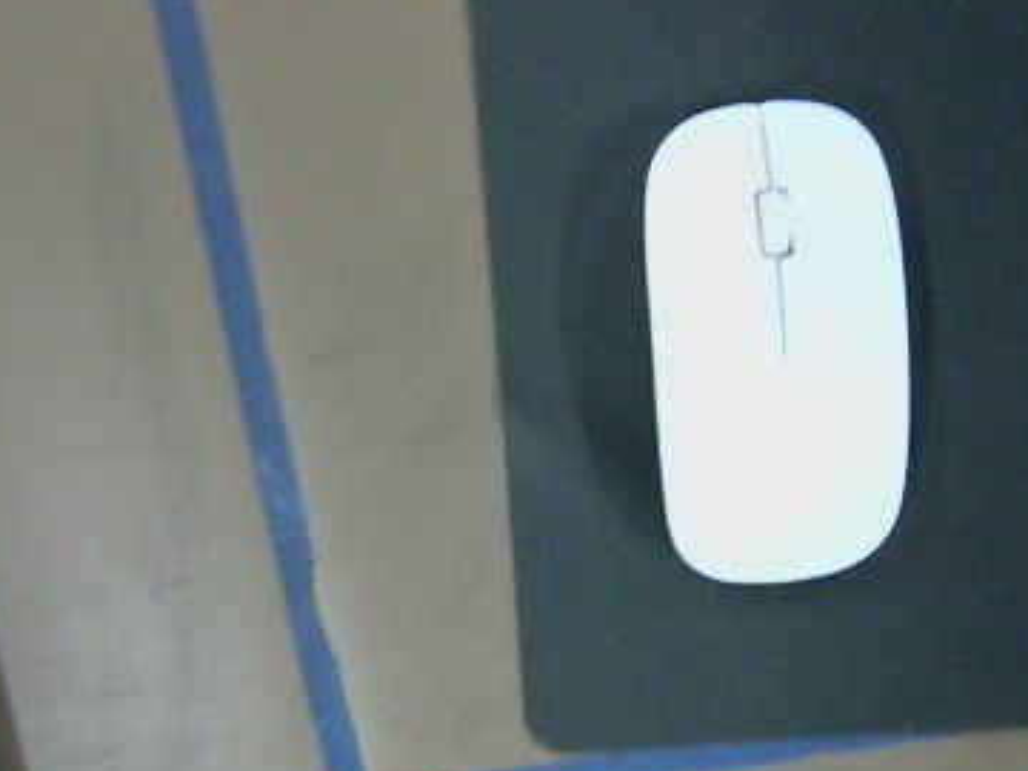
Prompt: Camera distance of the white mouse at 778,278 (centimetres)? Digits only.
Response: 30.0

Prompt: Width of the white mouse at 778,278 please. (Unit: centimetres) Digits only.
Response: 5.9

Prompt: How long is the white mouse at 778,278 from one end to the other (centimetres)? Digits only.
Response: 11.2

